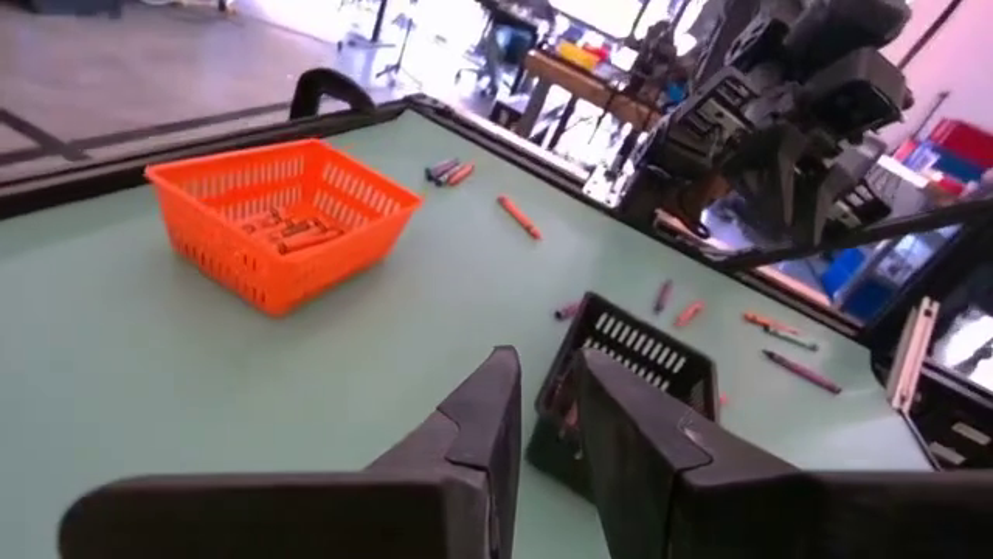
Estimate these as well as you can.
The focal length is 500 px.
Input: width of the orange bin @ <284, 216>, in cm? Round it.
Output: 17 cm
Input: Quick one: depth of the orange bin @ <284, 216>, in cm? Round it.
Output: 42 cm
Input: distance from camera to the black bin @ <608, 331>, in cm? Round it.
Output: 41 cm
